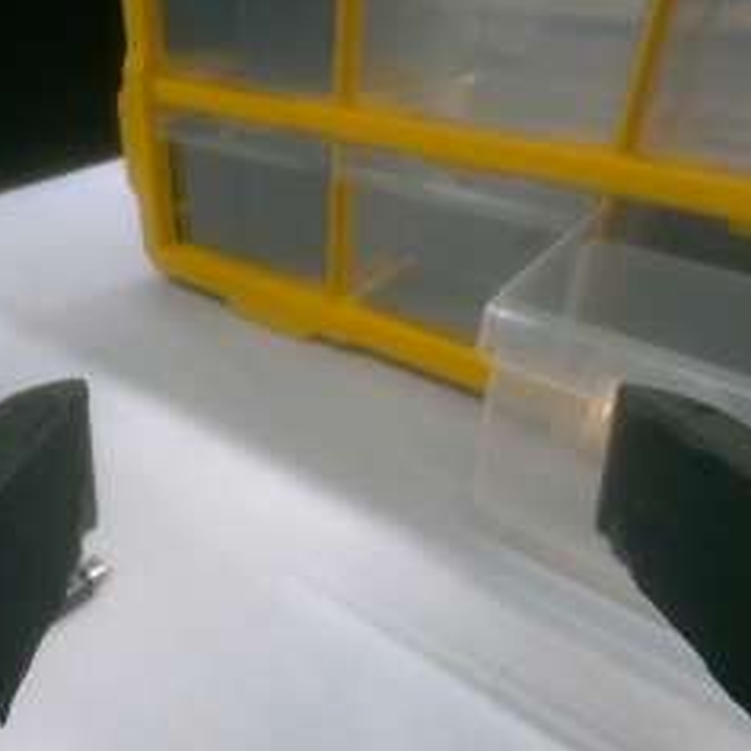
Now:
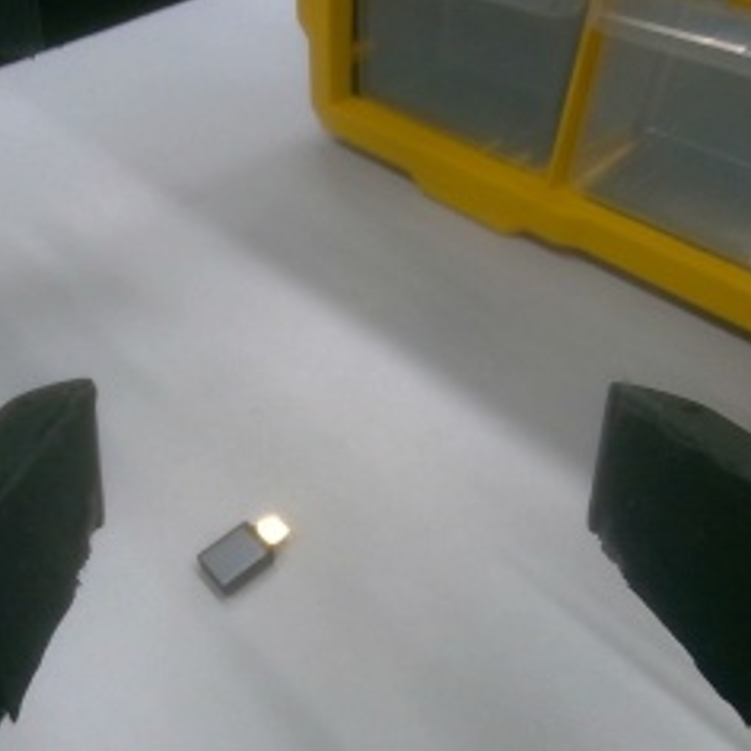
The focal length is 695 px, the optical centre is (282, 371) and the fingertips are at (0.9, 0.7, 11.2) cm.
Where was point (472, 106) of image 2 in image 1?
[270, 244]
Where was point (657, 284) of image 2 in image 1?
[421, 368]
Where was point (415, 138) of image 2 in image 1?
[229, 271]
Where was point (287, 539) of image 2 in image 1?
[104, 573]
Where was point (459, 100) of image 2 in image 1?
[260, 240]
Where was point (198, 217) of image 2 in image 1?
[45, 340]
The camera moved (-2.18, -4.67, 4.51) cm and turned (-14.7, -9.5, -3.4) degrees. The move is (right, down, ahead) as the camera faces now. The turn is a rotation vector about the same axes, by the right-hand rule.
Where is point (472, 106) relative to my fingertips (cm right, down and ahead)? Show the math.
In image 1: (270, 244)
Lens distortion: small
Corrected for the turn = (270, 244) rotated by (14.7, 9.5, 3.4) degrees = (405, 46)
Shift in x = 405 - 472 = -67 px
Pixels from centre = 405 - 282 = 123 px
Depth = (focal length * move right - pixels from centre * move ahead) / shift = (695 * (-2.18) - 123 * 4.51) / (-67) = (-1515.1 - 554.73) / (-67) = -2069.83 / (-67) = 30.9 cm
Right of the camera = (x - centre x) * depth / focal length = (472 - 282) * 30.9 / 695 = 8.4 cm
Down from the camera = (y - centre y) * depth / focal length = (106 - 371) * 30.9 / 695 = -11.8 cm
From the fingertips = (right, down, depth) - fingertips = (8.4, -11.8, 30.9) - (0.9, 0.7, 11.2) = (7.5, -12.5, 19.7) cm
Would the fingertips close on that exact spot? no
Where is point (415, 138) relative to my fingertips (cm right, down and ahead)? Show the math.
In image 1: (229, 271)
Lens distortion: small
Corrected for the turn = (229, 271) rotated by (14.7, 9.5, 3.4) degrees = (358, 77)
Shift in y = 77 - 138 = -61 px
Pixels from centre = 77 - 371 = -294 px
Depth = (focal length * move down - pixels from centre * move ahead) / shift = (695 * (-4.67) - (-294) * 4.51) / (-61) = (-3245.65 - (-1325.94)) / (-61) = -1919.71 / (-61) = 31.5 cm
Right of the camera = (x - centre x) * depth / focal length = (415 - 282) * 31.5 / 695 = 6.0 cm
Down from the camera = (y - centre y) * depth / focal length = (138 - 371) * 31.5 / 695 = -10.6 cm
From the fingertips = (right, down, depth) - fingertips = (6.0, -10.6, 31.5) - (0.9, 0.7, 11.2) = (5.1, -11.3, 20.3) cm
Would the fingertips close on that exact spot? no
